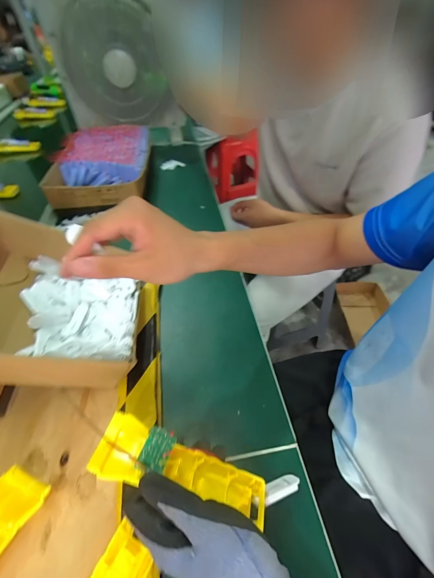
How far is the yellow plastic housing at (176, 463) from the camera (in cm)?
25.1
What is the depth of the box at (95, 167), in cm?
74.8
